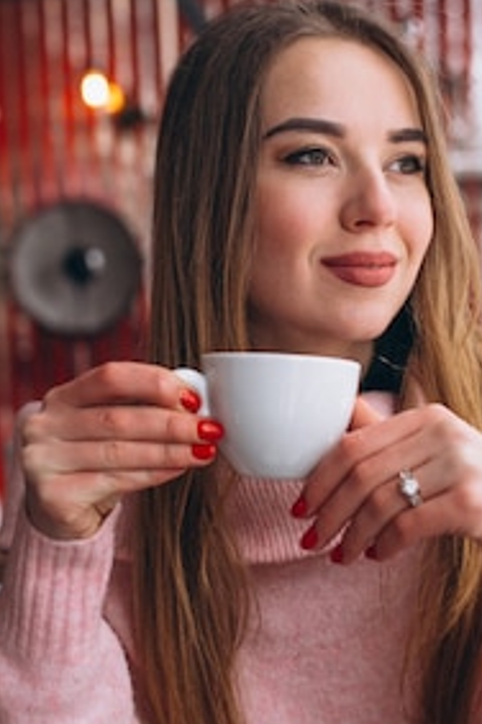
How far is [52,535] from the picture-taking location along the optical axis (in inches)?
42.5

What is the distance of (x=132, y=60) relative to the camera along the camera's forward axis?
296 inches

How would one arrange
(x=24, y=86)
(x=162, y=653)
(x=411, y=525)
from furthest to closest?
(x=24, y=86), (x=162, y=653), (x=411, y=525)

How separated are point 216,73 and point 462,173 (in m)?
4.70

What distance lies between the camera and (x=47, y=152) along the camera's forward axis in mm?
7692

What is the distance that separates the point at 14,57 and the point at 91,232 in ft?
3.66

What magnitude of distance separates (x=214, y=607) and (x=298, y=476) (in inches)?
12.5

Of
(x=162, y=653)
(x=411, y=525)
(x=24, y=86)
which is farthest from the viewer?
(x=24, y=86)

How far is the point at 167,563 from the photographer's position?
1.28 metres

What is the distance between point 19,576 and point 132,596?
0.73 ft

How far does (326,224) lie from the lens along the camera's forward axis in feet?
4.04

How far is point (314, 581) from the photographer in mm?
1306

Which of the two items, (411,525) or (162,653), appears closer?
(411,525)

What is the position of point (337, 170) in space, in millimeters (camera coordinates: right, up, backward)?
(87, 173, -1252)

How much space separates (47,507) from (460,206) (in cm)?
54

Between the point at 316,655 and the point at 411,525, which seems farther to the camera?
the point at 316,655

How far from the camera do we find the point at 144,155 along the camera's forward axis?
7.51 m

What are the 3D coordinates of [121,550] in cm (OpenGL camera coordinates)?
(-12, -18, -132)

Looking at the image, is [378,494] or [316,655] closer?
[378,494]

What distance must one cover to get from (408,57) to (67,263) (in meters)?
6.19

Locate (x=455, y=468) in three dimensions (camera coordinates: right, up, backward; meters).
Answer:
(0.15, -0.07, -0.95)

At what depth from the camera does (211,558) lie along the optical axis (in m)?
1.29

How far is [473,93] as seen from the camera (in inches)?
272
